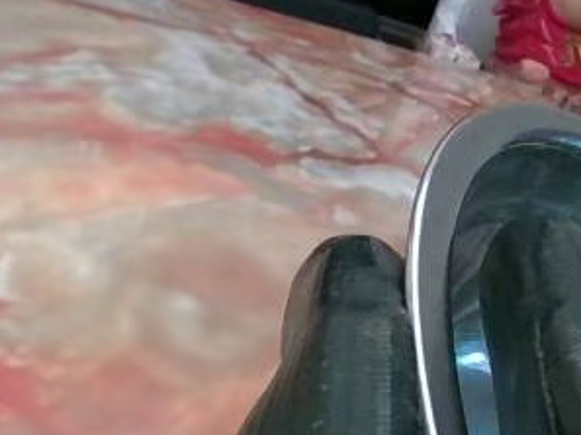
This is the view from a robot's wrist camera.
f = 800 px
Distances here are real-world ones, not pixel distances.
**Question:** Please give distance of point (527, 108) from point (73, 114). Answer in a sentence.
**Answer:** A straight line from point (527, 108) to point (73, 114) would be 37.4 cm long.

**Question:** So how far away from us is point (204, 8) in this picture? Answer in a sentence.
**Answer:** The camera is separated from point (204, 8) by 75.4 cm.

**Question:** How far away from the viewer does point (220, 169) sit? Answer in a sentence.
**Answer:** Measured from the camera, point (220, 169) is 46.8 cm away.

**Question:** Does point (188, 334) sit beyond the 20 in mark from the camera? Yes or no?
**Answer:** No

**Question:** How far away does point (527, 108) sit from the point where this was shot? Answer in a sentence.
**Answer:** The range from the camera to point (527, 108) is 14.3 cm.

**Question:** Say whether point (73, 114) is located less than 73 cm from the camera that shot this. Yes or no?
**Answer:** Yes

